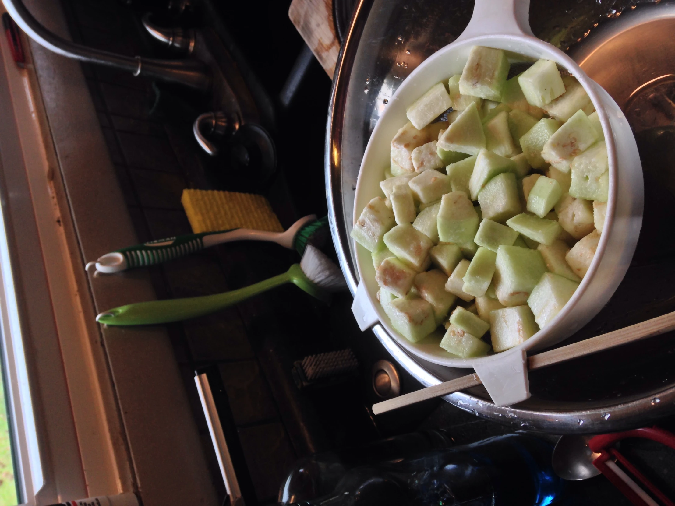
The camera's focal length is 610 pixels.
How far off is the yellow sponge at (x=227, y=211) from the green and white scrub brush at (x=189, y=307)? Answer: Close to 13.9 centimetres.
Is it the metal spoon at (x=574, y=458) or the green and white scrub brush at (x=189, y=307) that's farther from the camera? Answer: That's the green and white scrub brush.
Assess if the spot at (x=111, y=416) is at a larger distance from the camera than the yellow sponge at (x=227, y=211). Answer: no
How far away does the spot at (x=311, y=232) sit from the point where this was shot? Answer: Looks like 60.8 centimetres.
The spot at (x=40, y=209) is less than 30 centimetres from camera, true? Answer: no
